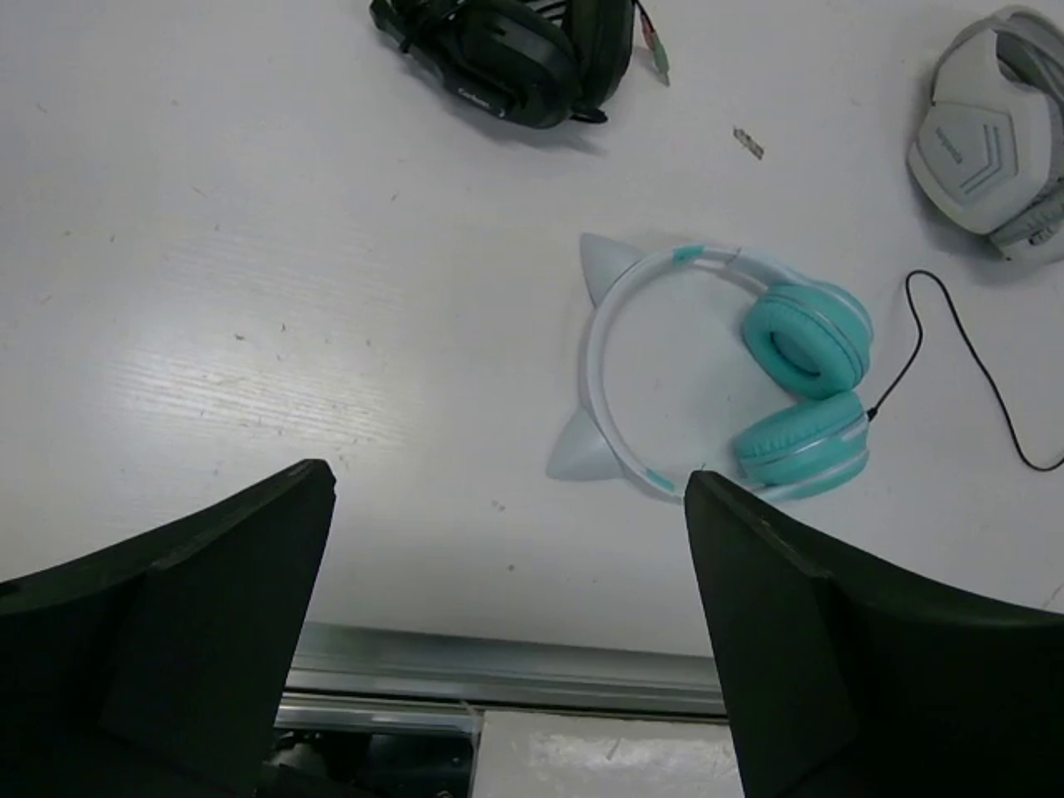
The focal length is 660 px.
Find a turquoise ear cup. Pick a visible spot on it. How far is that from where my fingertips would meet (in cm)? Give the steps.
Where the fingertips would meet: pixel (505, 478), depth ≈ 14.9 cm
Turquoise ear cup: pixel (807, 333), depth ≈ 42.0 cm
Ahead = object depth - fingertip depth = 42.0 - 14.9 = 27.1 cm
Right of the fingertips ≈ 18.4 cm
Down from the fingertips ≈ -6.3 cm
Distance = √(ahead² + right² + down²) = √(27.1² + 18.4² + (-6.3)²) = 33.4 cm
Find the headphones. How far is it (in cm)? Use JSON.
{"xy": [529, 67], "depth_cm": 38.9}
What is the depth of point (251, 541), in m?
0.110
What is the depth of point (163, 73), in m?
0.392
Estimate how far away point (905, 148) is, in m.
0.543
